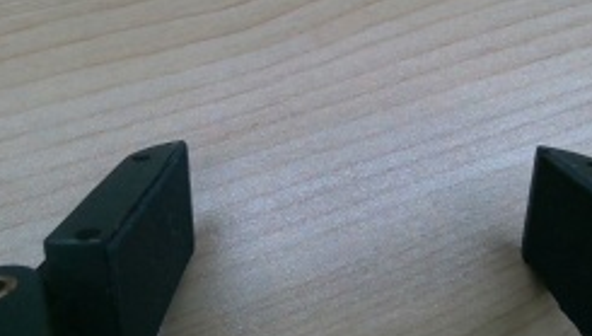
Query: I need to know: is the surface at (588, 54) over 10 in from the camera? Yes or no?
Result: No.
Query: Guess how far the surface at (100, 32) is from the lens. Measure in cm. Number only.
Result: 13.7
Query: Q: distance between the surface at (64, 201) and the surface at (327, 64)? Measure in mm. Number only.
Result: 69
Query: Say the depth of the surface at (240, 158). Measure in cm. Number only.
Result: 12.0
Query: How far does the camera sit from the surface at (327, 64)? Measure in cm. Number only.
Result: 13.1
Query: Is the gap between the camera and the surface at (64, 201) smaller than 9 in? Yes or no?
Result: Yes.
